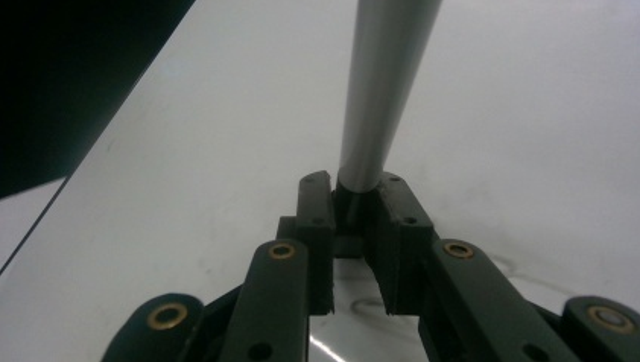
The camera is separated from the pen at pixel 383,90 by 63 mm.
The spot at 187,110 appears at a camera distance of 191 mm.
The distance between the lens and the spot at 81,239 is 185 mm.
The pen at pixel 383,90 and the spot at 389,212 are 32 mm apart.
